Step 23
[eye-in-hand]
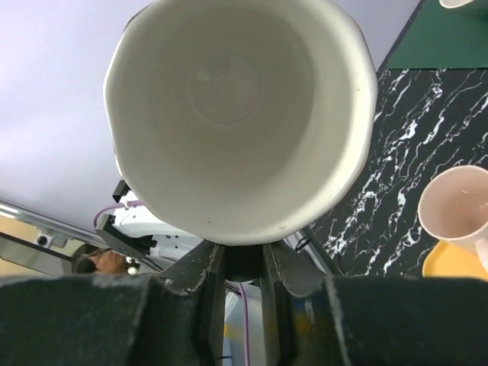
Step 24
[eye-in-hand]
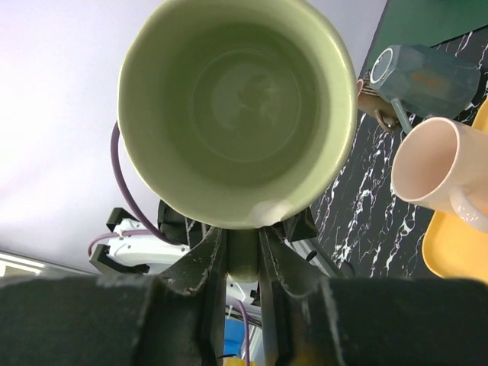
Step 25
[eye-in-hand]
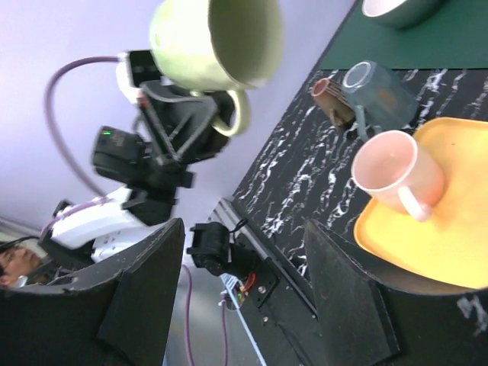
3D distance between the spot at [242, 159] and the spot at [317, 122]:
26.2 cm
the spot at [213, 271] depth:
58.3 cm
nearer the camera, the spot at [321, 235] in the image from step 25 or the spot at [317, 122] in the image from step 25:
the spot at [321, 235] in the image from step 25
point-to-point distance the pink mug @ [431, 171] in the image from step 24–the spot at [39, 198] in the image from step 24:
88.3 cm
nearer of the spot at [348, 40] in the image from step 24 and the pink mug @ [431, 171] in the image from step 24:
the pink mug @ [431, 171] in the image from step 24
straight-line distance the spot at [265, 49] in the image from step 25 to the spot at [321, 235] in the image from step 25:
18.4 cm
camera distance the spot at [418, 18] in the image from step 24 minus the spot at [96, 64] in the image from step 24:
-18.3 cm
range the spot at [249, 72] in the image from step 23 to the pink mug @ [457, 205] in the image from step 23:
35.3 cm
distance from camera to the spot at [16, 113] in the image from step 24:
73.6 cm
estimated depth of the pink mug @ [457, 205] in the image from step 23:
35.5 cm
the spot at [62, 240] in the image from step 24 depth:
81.1 cm
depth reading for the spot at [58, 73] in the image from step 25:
64.6 cm
